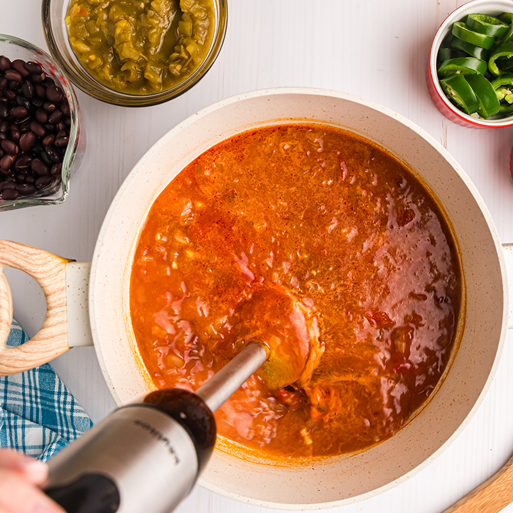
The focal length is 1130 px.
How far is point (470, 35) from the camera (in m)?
0.765
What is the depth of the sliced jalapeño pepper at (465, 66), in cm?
76.5
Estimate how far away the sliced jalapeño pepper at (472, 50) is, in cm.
77.2
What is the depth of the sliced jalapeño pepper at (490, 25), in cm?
76.7
